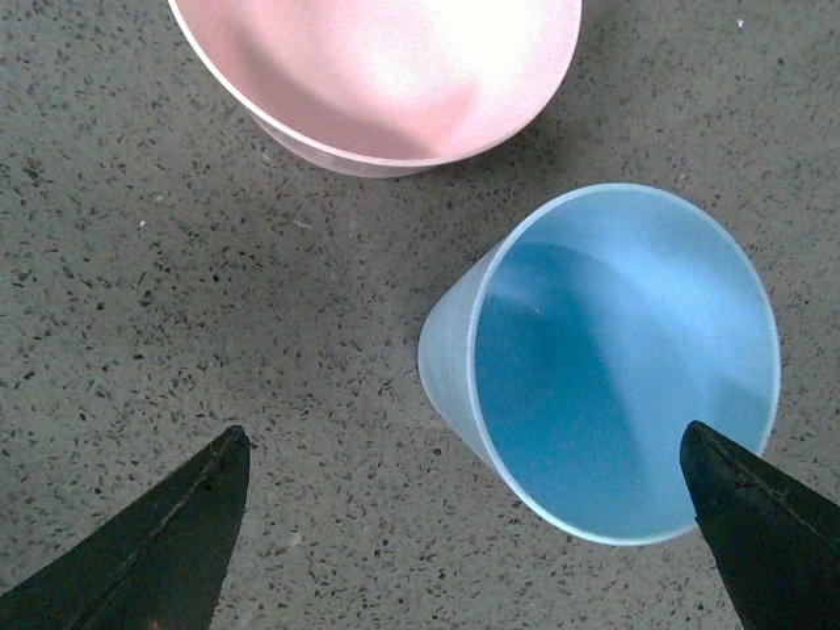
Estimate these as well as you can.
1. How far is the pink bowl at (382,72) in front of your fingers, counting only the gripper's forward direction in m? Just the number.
0.13
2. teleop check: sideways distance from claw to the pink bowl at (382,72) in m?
0.02 to the left
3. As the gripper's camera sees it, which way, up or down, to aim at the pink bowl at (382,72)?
up
